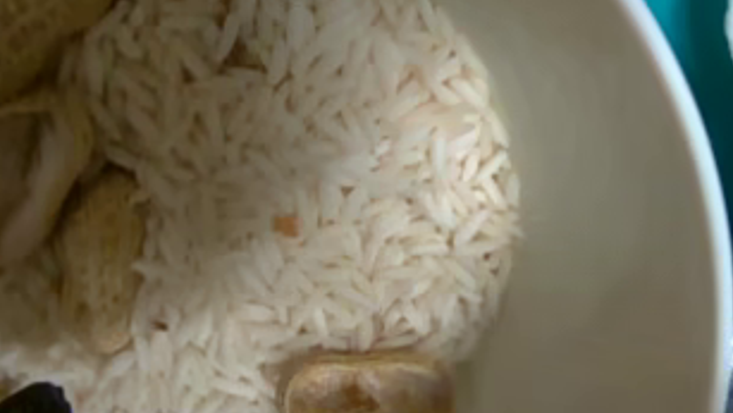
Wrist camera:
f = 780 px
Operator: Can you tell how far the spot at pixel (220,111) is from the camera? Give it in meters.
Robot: 0.094 meters.
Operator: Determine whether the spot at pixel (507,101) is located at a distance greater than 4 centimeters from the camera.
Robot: Yes.
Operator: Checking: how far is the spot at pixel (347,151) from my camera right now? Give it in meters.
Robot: 0.097 meters.
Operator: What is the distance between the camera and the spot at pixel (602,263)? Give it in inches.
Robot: 3.4 inches.
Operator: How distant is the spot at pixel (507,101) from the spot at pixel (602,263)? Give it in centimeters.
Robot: 2.2 centimeters.
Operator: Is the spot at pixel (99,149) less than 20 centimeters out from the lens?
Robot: Yes.
